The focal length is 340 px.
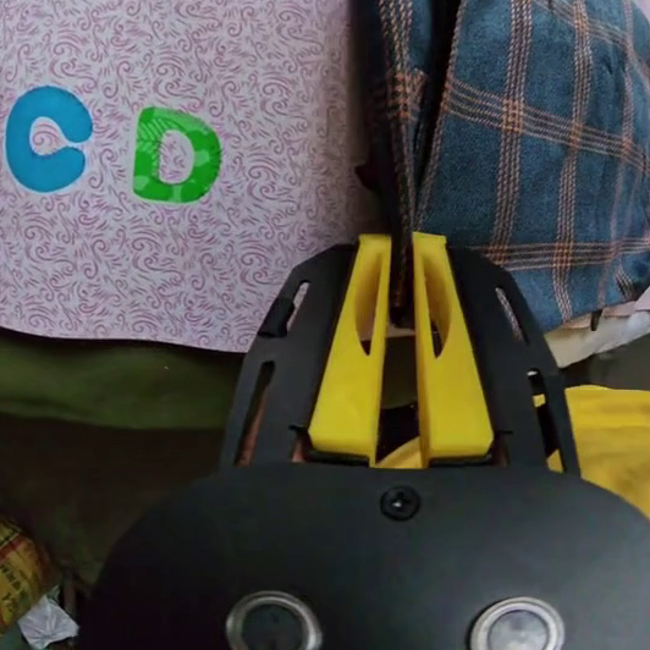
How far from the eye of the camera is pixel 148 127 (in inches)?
4.67

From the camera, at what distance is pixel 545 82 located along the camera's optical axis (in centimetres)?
15.3

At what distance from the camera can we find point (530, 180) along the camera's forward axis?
0.593ft

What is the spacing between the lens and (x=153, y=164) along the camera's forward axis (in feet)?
0.411

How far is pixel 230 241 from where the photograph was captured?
145 mm

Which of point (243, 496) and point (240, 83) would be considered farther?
point (240, 83)

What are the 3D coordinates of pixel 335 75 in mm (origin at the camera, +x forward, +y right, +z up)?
(128, 1, 111)

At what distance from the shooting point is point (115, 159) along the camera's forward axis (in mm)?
119

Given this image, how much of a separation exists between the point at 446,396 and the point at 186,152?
5.25 inches

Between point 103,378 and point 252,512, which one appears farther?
point 103,378

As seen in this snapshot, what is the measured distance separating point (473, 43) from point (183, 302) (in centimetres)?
19.8

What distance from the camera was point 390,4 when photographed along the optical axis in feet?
0.334

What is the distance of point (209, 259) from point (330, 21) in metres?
0.123

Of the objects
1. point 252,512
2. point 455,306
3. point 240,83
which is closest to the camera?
point 252,512

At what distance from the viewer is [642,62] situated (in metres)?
0.167

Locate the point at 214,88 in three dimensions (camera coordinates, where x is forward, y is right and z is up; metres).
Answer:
(0.120, -0.052, 0.095)

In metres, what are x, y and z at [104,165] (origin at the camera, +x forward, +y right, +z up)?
(0.118, -0.094, 0.058)

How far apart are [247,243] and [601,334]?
408 mm

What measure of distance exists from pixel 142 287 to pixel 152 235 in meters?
0.023

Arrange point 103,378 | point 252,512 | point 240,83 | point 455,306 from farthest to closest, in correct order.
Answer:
point 103,378 > point 240,83 > point 455,306 > point 252,512

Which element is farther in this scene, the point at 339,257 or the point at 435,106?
the point at 435,106

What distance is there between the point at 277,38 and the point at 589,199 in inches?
9.94

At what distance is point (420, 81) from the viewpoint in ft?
0.423
